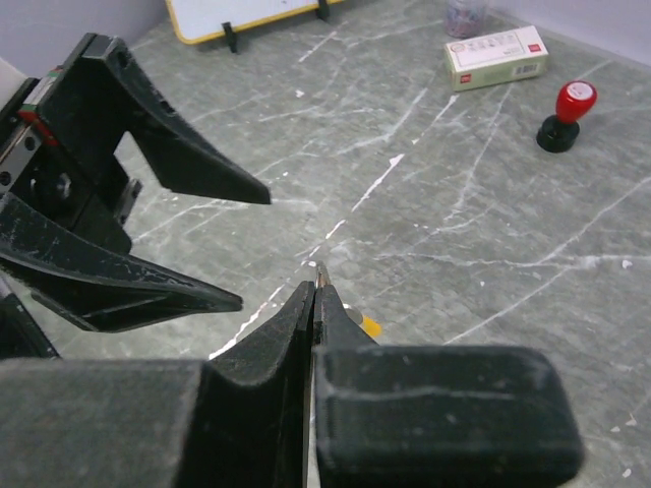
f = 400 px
Check which of the surface at (408, 178) and the surface at (564, 368) is farther from the camera.
The surface at (408, 178)

Check which of the surface at (529, 280) and the surface at (589, 34) is farther from the camera.
The surface at (589, 34)

Check which of the surface at (448, 271) and the surface at (74, 55) is farther from the camera.
The surface at (448, 271)

For this image, determine the depth of the surface at (287, 250). Report lengths in mm.
Roughly 451 millimetres

Measure the straight-line distance from the surface at (529, 280) to the surface at (74, 55). Report lengths in mm.
Roughly 403 millimetres

